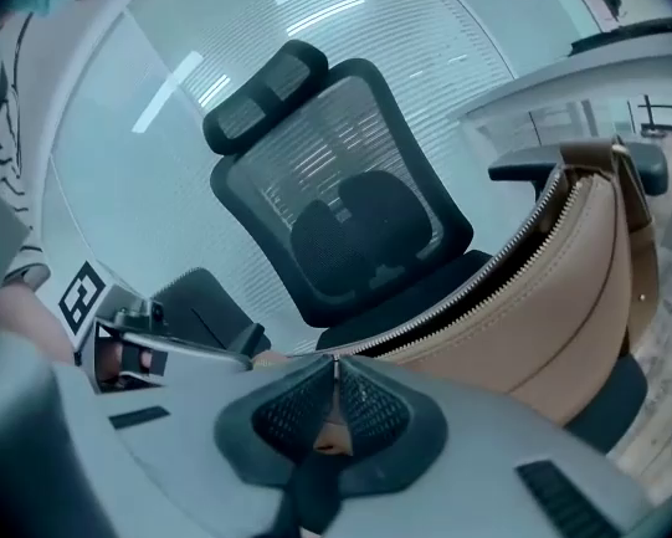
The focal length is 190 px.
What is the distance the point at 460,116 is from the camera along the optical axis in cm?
39.5

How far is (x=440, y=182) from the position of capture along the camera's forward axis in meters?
0.348

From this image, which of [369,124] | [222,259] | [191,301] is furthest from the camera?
[222,259]

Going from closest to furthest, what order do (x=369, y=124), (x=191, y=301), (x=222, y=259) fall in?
(x=369, y=124), (x=191, y=301), (x=222, y=259)

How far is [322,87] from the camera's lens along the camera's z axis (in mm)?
351

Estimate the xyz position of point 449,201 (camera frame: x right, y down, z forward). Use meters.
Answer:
(0.244, -0.143, 0.356)

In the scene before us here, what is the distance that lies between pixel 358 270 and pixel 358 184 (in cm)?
20.0

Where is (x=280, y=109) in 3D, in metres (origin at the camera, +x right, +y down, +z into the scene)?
(-0.143, -0.405, 0.379)

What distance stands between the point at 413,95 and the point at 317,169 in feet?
1.382

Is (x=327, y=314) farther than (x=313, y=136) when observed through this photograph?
Yes

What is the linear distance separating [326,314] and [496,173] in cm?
47.9

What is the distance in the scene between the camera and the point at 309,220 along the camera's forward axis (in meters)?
0.431

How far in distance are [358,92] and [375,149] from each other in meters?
0.156

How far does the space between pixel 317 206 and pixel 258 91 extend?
1.189 ft

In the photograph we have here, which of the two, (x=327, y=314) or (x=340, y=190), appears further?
(x=327, y=314)

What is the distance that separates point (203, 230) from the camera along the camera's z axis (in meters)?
0.614

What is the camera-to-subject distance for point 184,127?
453mm

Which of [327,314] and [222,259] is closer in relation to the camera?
[327,314]

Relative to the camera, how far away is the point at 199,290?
451 millimetres

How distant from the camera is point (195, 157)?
19.79 inches

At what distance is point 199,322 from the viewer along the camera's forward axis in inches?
16.43

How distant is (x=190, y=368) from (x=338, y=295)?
1.281ft

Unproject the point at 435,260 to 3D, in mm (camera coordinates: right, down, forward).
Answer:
(243, -20, 430)
